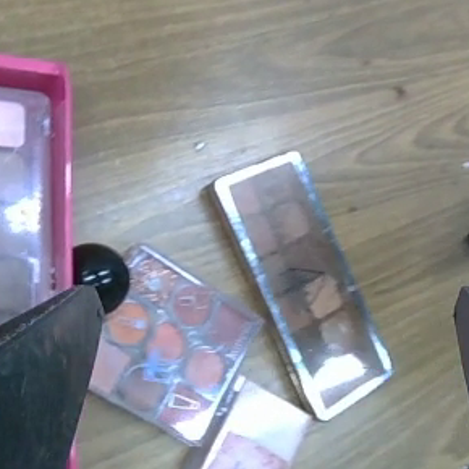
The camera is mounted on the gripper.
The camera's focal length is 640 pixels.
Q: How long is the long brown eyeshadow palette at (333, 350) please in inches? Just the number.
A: 5.1
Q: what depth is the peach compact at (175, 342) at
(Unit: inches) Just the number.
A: 11.2
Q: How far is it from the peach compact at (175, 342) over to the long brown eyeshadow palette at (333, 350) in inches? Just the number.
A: 3.2
